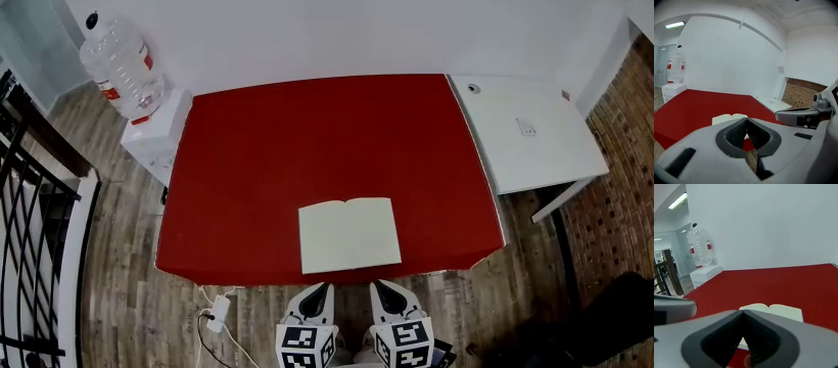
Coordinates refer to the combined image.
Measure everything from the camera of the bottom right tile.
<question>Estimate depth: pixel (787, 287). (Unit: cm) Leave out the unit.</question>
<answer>60.4</answer>
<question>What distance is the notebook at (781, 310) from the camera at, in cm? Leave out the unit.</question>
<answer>40.9</answer>
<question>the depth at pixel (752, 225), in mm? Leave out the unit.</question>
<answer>873</answer>
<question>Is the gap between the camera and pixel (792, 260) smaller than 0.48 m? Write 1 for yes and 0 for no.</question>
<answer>0</answer>
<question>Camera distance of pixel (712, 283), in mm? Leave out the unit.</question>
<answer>894</answer>
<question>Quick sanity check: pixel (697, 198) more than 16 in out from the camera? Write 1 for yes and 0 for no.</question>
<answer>1</answer>
